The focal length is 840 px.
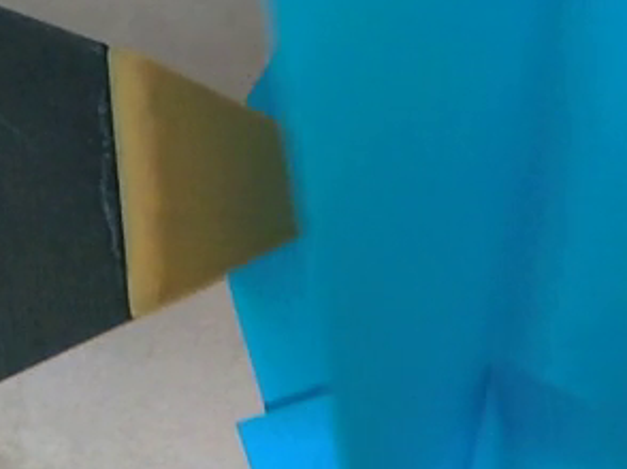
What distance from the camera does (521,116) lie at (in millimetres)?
137

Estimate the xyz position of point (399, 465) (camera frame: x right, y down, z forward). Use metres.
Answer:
(0.014, 0.038, 0.137)

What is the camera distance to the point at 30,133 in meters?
0.113

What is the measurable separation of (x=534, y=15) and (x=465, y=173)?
0.028 metres

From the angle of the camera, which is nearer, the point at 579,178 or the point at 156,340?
the point at 579,178

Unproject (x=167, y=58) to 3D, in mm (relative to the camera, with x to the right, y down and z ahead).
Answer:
(-30, -36, 187)

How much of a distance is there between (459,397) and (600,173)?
0.143 ft

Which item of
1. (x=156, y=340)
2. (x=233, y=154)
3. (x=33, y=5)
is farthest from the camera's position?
(x=33, y=5)

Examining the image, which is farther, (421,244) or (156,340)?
(156,340)

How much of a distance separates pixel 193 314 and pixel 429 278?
6.2cm

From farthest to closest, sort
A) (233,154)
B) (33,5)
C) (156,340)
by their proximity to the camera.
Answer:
(33,5) → (156,340) → (233,154)

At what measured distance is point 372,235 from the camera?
0.137 metres

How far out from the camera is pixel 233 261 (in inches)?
4.99

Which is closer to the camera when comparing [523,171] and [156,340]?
[523,171]

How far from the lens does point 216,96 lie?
0.126 meters

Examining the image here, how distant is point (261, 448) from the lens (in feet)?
0.546

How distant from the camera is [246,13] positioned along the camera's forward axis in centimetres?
17.6

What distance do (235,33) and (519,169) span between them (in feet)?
0.228

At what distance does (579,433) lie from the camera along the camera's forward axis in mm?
131

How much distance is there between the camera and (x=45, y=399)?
20.3 centimetres

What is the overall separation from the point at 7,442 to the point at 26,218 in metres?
0.115

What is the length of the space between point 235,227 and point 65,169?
0.025 metres

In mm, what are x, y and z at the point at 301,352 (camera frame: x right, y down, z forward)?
(-2, 22, 156)
